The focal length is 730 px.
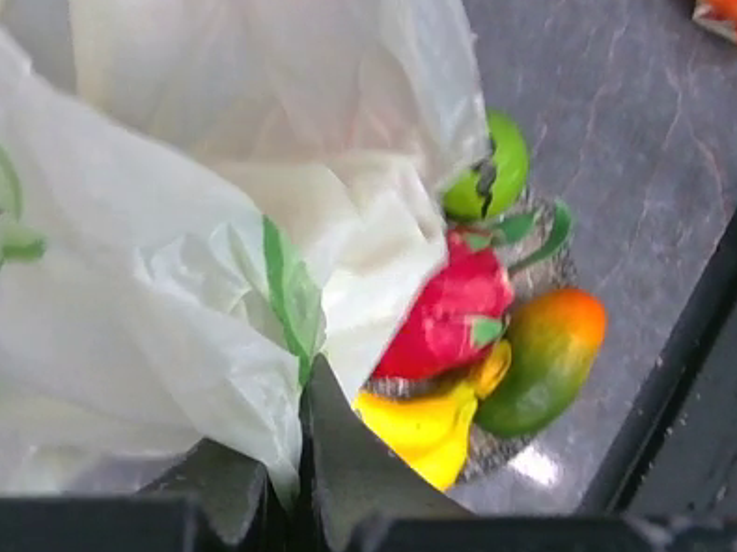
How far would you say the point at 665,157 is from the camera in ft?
2.104

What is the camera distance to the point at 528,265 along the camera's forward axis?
1.845 feet

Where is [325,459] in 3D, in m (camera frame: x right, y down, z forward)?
(-0.006, 0.023, 0.092)

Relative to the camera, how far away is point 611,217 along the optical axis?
0.616 meters

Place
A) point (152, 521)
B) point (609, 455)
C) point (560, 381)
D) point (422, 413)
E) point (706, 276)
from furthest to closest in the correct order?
point (706, 276) > point (609, 455) > point (560, 381) > point (422, 413) > point (152, 521)

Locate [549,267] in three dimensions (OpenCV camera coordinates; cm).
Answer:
(13.6, -0.6, 57.1)

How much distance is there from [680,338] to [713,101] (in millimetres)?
214

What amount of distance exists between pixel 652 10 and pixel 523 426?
0.396 meters

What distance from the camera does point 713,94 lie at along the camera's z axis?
2.192 feet

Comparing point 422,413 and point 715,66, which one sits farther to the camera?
point 715,66

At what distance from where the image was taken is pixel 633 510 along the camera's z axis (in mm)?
580

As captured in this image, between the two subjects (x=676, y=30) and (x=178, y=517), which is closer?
(x=178, y=517)

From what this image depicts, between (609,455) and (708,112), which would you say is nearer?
(609,455)

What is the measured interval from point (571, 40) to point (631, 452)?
0.341 metres

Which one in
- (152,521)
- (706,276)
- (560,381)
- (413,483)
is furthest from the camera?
(706,276)

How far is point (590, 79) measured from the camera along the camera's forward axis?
631 millimetres

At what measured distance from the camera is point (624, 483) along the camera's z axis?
23.12 inches

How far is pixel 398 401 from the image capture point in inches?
18.35

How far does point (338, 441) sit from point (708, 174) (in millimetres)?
636

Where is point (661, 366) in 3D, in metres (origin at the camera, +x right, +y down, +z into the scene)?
(0.235, 0.073, 0.613)

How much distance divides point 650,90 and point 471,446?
0.348 meters

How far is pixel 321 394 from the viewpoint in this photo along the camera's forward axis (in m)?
0.121

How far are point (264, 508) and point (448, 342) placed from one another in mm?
381
